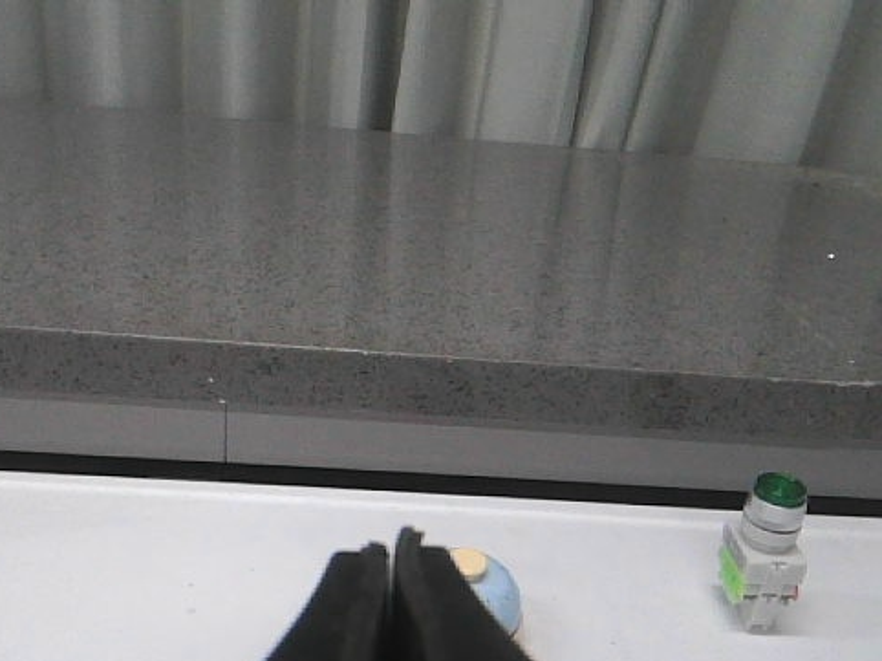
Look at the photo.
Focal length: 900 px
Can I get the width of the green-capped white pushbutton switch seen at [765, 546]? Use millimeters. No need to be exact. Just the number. 40
